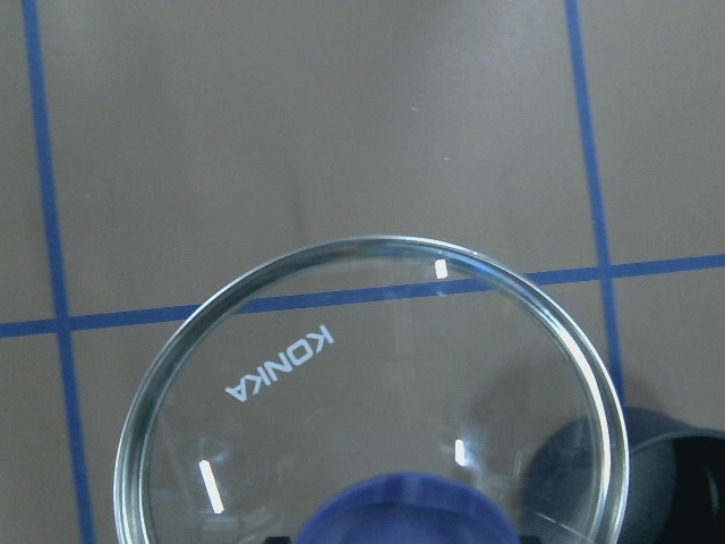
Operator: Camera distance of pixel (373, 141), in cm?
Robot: Pixel (373, 141) sits about 39.1 cm away.
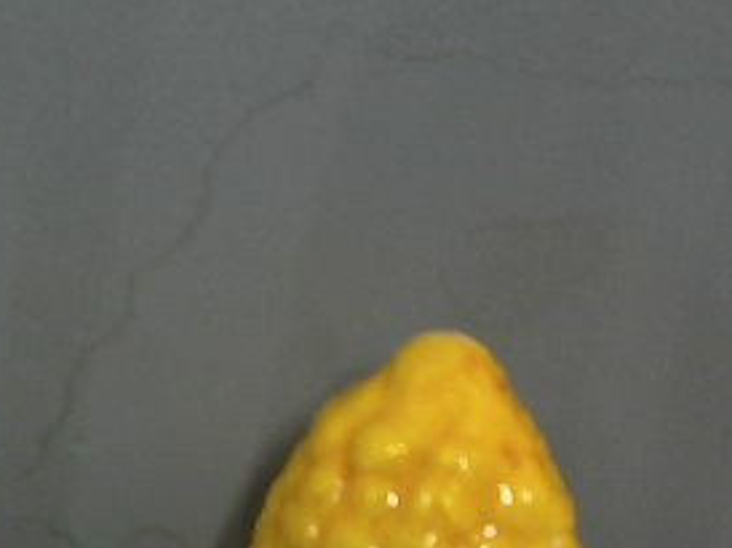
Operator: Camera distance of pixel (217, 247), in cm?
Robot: Pixel (217, 247) sits about 14.8 cm away.
